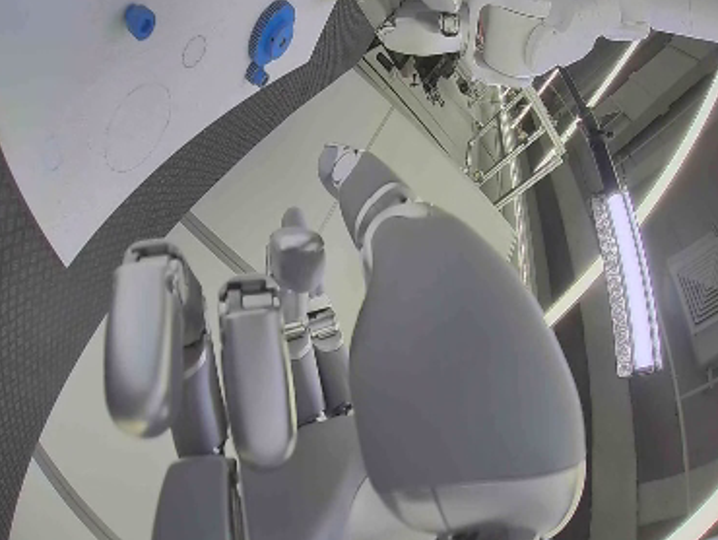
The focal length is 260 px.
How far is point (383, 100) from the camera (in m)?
1.379
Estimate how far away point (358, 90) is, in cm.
132.3
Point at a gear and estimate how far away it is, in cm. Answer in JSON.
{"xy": [272, 28], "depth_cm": 21.4}
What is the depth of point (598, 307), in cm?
179.6
